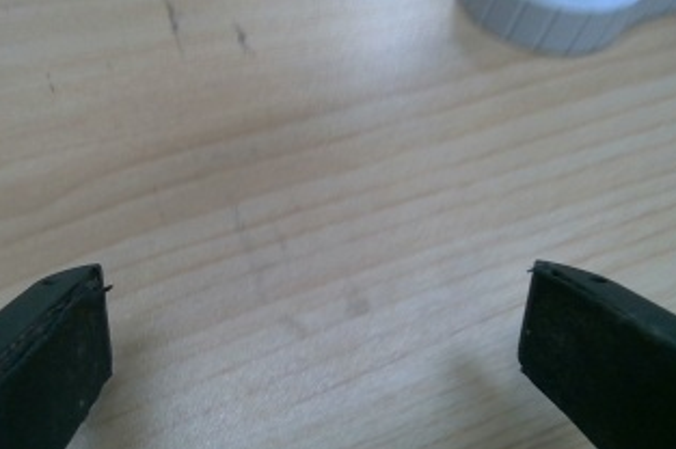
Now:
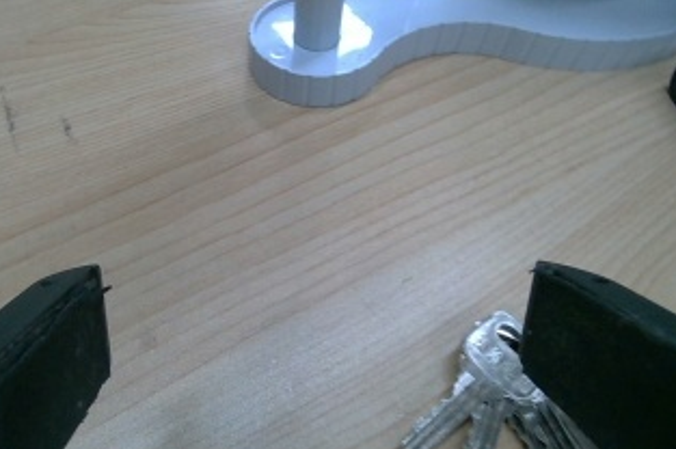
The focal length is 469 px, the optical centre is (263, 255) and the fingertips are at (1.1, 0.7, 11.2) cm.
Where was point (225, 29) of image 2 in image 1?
out of view
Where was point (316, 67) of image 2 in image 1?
[564, 2]
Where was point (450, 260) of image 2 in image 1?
out of view
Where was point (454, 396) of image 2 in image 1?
out of view
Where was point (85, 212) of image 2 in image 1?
[268, 135]
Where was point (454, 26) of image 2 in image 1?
out of view
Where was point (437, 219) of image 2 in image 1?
out of view
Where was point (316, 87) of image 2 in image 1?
[559, 26]
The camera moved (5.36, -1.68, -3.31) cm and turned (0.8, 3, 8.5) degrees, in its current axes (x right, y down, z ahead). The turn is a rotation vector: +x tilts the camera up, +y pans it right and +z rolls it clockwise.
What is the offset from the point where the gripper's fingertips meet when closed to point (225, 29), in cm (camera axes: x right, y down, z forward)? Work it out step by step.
Same point in image 1: out of view, so can't triangulate
Depth ≈ 21.9 cm
Right of the camera = (x - centre x) × depth / focal length = (225 - 263) × 21.9 / 469 = -1.8 cm
Down from the camera = (y - centre y) × depth / focal length = (29 - 255) × 21.9 / 469 = -10.6 cm
Offset = (right, down, depth) - fingertips = (-1.8, -10.6, 21.9) - (1.1, 0.7, 11.2) = (-2.9, -11.3, 10.7) cm
Would the fingertips close on that exact spot? no
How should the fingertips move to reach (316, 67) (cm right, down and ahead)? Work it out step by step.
Same point in image 1: (564, 2)
Lens distortion: small
Corrected for the turn = (564, 2) rotated by (-0.8, -3, -8.5) degrees = (490, -21)
Shift in x = 490 - 316 = 174 px
Pixels from centre = 490 - 263 = 227 px
Depth = (focal length × move right - pixels from centre × move ahead) / shift = (469 × 5.36 - 227 × (-3.31)) / 174 = (2513.84 - (-751.37)) / 174 = 3265.21 / 174 = 18.8 cm
Right of the camera = (x - centre x) × depth / focal length = (316 - 263) × 18.8 / 469 = 2.1 cm
Down from the camera = (y - centre y) × depth / focal length = (67 - 255) × 18.8 / 469 = -7.5 cm
Offset = (right, down, depth) - fingertips = (2.1, -7.5, 18.8) - (1.1, 0.7, 11.2) = (1.0, -8.2, 7.6) cm
Would the fingertips close on that exact spot? no
